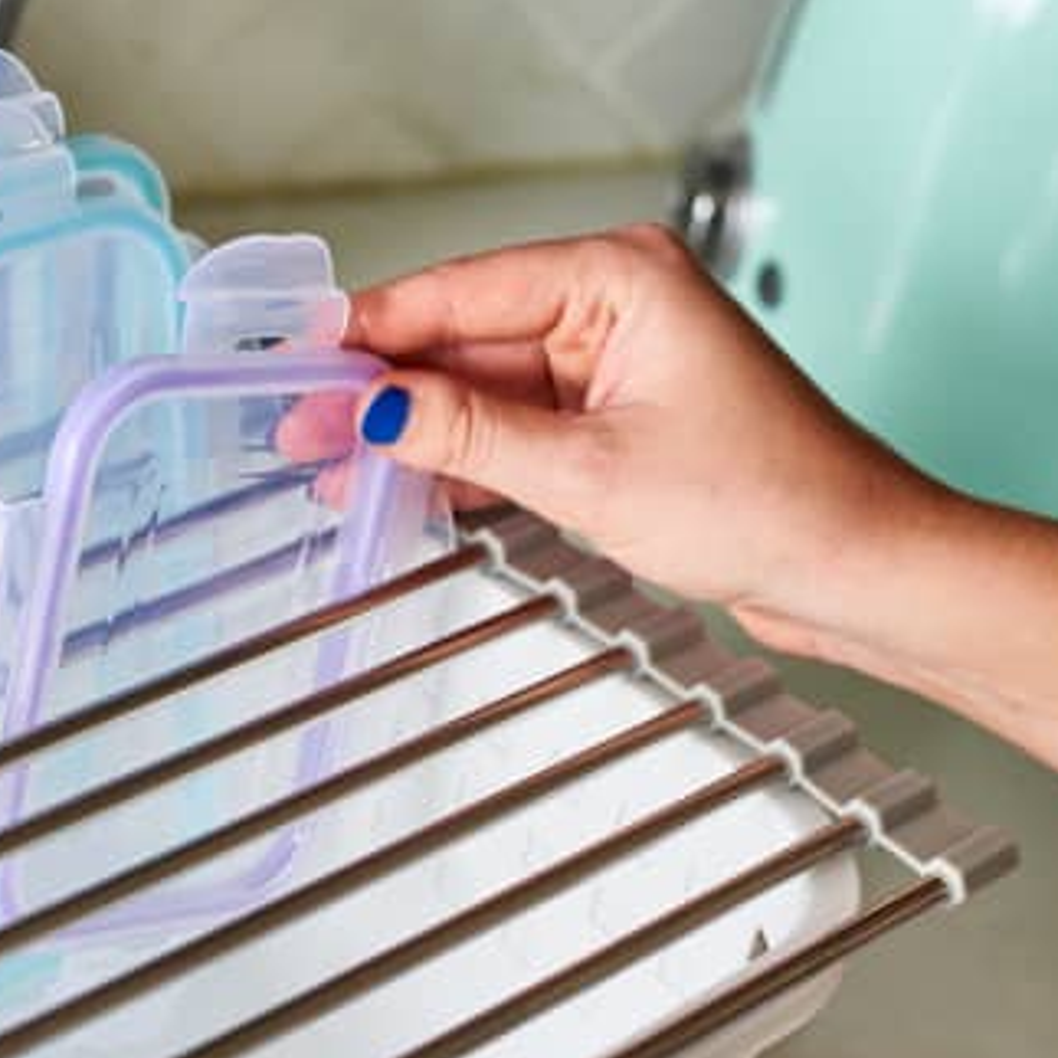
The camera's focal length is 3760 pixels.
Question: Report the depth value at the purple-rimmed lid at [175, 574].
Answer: The picture puts the purple-rimmed lid at [175, 574] at a depth of 801 mm.

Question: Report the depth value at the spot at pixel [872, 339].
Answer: The picture puts the spot at pixel [872, 339] at a depth of 990 mm.

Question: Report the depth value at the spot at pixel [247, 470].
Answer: The picture puts the spot at pixel [247, 470] at a depth of 792 mm.

